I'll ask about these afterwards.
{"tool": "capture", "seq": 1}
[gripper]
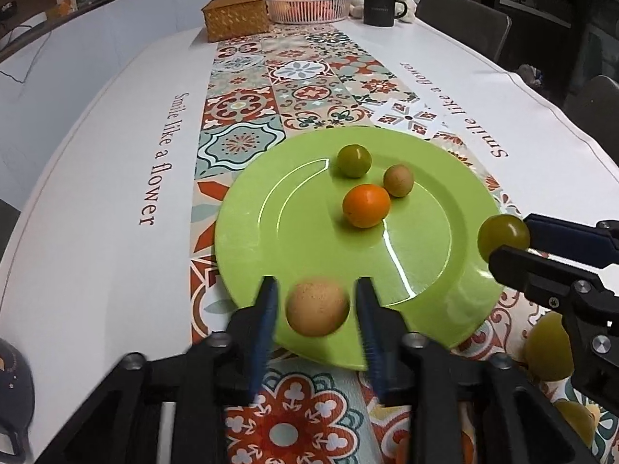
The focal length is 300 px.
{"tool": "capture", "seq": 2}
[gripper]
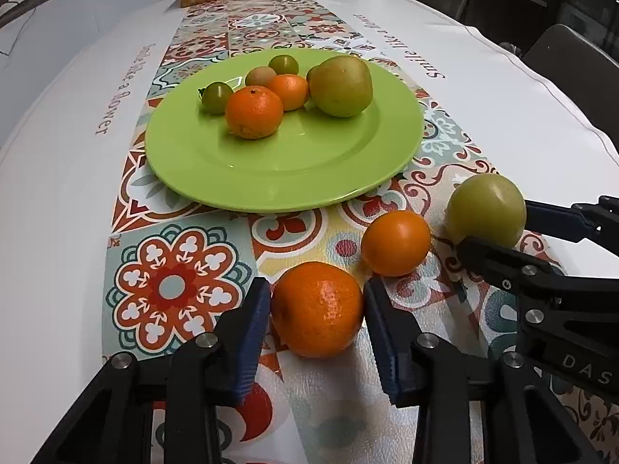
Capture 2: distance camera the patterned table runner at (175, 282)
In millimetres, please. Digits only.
145
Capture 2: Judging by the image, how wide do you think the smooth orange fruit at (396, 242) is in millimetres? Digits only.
37
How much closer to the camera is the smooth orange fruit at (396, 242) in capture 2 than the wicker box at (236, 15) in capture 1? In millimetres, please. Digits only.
444
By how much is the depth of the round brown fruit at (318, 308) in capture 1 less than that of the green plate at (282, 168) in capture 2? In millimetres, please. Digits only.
84
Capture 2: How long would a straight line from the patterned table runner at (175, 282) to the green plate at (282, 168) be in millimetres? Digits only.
97
